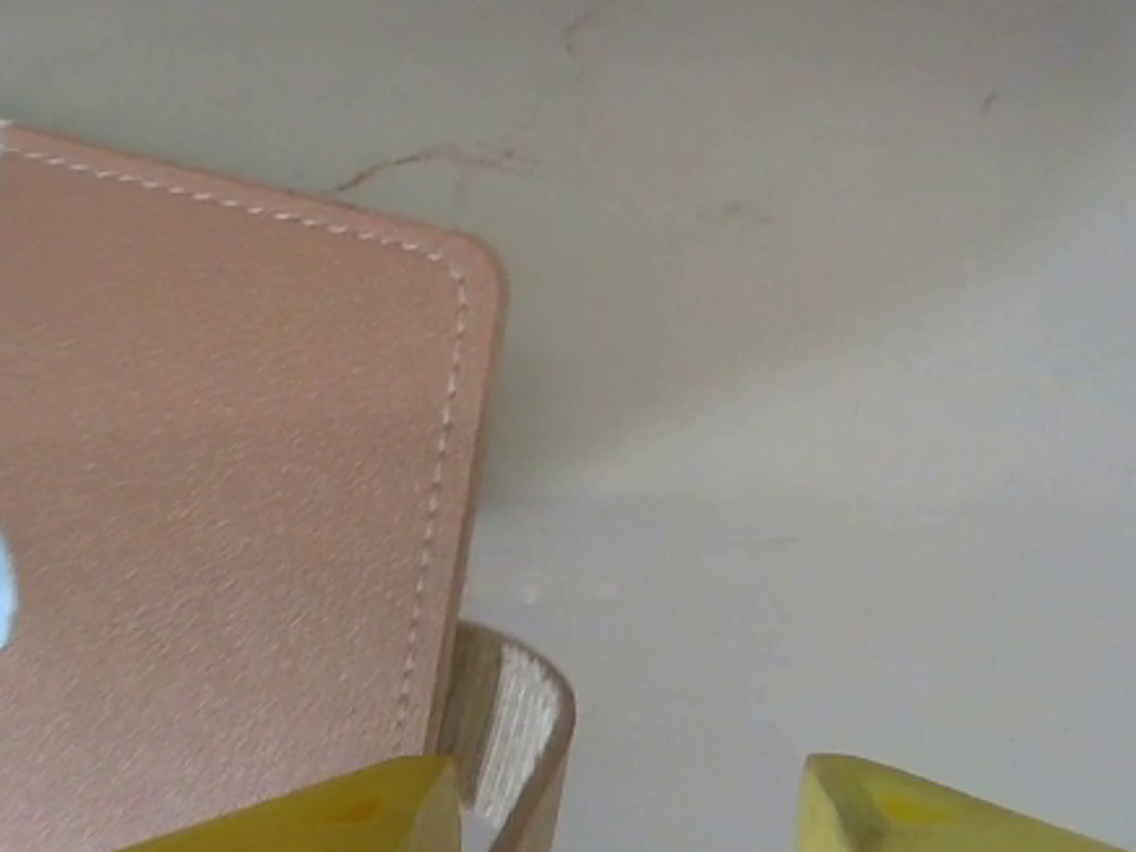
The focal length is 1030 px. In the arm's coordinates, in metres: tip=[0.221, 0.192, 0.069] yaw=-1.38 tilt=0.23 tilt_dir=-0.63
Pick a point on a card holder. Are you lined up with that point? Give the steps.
Card holder: at (220, 472)
Going straight down, the gripper lands at: (566, 562)
Gap right in the image ≈ -0.042 m
Gap up in the image ≈ 0.020 m
Image right, in the arm's axes = (cos(yaw), sin(yaw)) = (cos(-1.38), sin(-1.38)) = (0.190, -0.982)
Image up, in the arm's axes = (-sin(yaw), cos(yaw)) = (0.982, 0.190)
Move = gap right × image right + gap up × image up = -0.042 × (0.190, -0.982) + 0.020 × (0.982, 0.190) = (0.012, 0.045) m
Target = tip + move = (0.221, 0.192) + (0.012, 0.045) = (0.233, 0.237) m
Distance to move = √(0.012² + 0.045²) = 0.047 m
Lined up (within 0.02 m)? 0.047 ≥ 0.02, so no
